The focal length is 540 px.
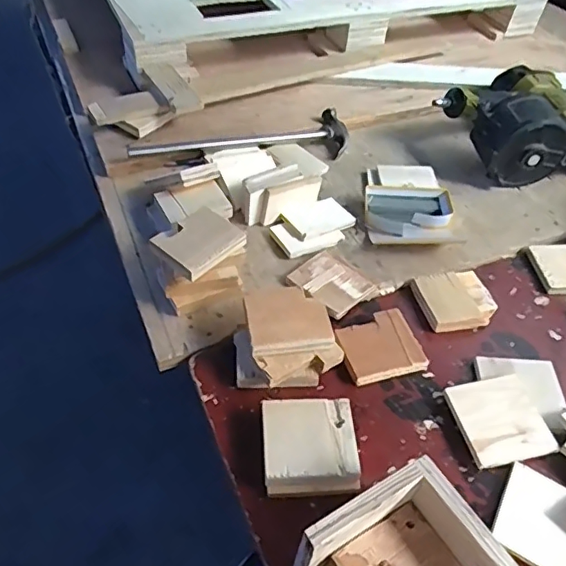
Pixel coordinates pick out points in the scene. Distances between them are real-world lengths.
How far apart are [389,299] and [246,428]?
267mm

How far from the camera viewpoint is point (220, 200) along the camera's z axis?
759mm

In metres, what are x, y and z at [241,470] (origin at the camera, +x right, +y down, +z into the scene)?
(-0.041, 0.186, 0.532)

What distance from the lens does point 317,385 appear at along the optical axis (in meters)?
0.60

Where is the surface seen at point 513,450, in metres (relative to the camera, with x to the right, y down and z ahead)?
(0.235, 0.172, 0.551)

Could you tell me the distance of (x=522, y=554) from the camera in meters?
0.49

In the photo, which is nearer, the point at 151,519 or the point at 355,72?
the point at 355,72

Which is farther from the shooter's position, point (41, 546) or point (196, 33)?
point (41, 546)

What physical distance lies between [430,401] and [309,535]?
0.810ft

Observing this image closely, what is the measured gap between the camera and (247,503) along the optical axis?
1.684 ft

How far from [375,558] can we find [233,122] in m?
0.71

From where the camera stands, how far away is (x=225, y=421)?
1.869 feet

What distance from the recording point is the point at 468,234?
0.77m

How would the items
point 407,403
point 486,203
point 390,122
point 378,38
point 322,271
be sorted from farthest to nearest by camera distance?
point 378,38 > point 390,122 > point 486,203 > point 322,271 > point 407,403

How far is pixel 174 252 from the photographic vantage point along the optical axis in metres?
0.64

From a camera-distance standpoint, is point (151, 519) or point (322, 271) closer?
point (322, 271)

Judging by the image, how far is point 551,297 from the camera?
0.71 metres

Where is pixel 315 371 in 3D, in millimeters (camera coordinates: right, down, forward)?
(36, 98, 599)

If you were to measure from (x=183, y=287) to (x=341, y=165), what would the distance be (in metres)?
0.37

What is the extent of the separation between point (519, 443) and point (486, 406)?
1.86 inches

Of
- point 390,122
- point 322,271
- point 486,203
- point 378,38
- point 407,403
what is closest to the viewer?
point 407,403

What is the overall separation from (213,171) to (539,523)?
575 millimetres

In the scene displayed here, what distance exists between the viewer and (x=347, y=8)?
1.04 meters
